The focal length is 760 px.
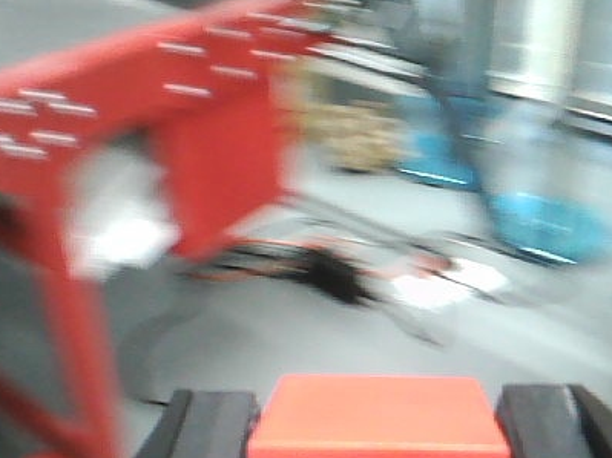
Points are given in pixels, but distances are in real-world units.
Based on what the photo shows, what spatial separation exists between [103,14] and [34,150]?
266 millimetres

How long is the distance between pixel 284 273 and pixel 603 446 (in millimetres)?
1848

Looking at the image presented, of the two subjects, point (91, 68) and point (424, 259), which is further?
point (424, 259)

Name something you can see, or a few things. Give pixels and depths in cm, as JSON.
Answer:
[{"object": "magnetic block", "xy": [378, 455], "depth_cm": 9.5}]

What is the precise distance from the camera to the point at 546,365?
162.2 cm

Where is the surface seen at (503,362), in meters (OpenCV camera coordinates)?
(0.433, 0.293, 1.636)

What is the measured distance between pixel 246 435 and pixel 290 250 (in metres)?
1.899

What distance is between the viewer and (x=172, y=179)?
1.176m

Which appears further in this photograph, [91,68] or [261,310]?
[261,310]

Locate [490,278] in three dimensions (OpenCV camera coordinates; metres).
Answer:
(0.470, 0.125, 1.909)

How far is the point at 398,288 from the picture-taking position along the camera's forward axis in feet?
6.159

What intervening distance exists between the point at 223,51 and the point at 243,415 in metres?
1.022

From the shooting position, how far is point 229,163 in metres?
1.255

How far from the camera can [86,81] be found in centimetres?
91.4

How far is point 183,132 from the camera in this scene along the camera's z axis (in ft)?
3.731

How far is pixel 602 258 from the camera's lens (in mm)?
1973

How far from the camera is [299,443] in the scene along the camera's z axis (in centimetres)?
9.7

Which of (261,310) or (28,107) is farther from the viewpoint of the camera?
(261,310)
